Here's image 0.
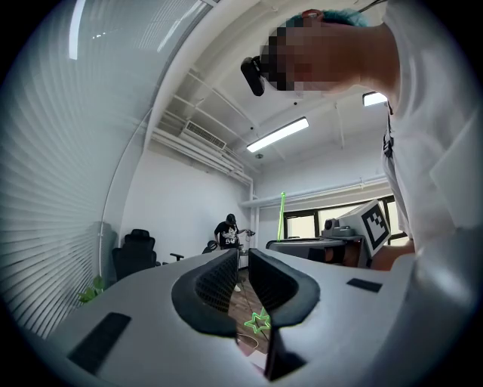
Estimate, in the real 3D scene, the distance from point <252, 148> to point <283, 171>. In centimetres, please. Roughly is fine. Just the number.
145

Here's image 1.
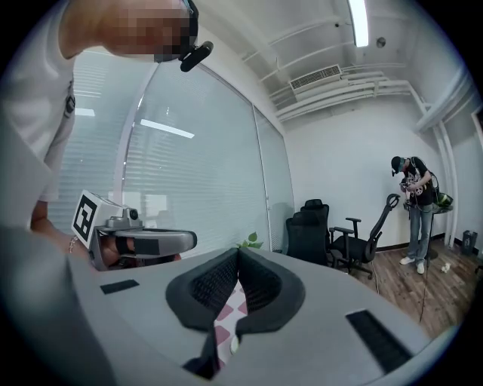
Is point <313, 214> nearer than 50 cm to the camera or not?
Nope

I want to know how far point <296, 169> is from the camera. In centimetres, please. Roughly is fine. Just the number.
203

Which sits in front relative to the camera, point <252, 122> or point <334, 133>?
point <252, 122>

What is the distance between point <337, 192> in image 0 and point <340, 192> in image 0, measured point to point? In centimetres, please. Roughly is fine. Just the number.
6

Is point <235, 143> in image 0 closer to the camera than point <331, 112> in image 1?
Nope

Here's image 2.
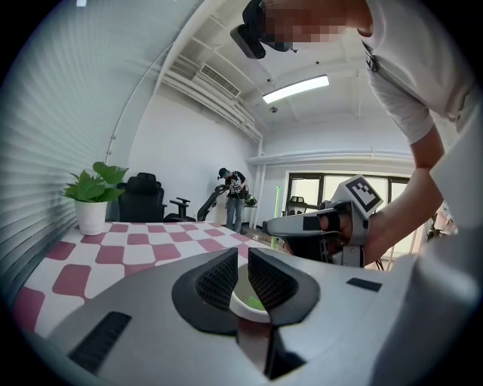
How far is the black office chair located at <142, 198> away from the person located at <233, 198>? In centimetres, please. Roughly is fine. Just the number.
154

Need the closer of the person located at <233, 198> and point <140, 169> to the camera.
point <140, 169>

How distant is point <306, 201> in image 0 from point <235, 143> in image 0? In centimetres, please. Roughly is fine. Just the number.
246

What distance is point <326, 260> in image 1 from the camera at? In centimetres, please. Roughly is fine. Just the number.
92

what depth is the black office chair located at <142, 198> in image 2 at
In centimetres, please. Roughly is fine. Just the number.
88

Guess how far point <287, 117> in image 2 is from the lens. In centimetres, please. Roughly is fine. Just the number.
276

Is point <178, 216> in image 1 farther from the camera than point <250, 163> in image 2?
Nope

